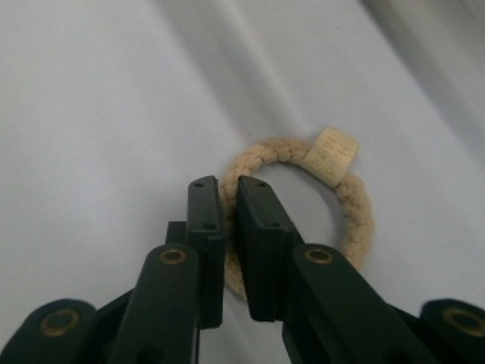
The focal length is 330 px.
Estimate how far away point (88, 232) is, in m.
0.106
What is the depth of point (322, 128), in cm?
11.7
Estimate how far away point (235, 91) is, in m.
0.118
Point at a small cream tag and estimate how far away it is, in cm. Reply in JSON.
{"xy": [331, 155], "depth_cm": 10.8}
